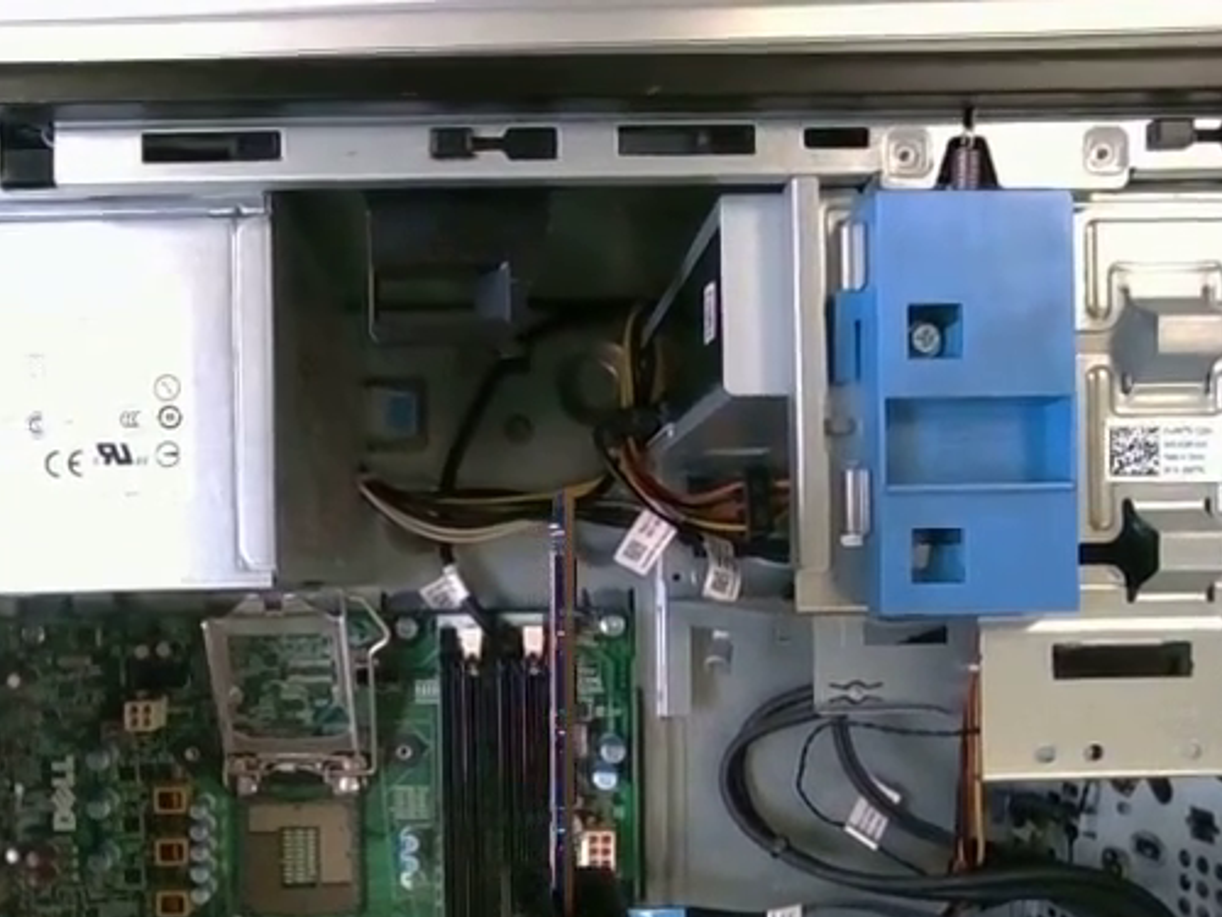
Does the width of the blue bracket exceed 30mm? Yes
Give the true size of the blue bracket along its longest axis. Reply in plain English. around 81mm
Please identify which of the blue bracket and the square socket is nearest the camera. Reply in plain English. The blue bracket is the nearer one.
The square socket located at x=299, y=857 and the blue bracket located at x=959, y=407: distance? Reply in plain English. Roughly 255mm.
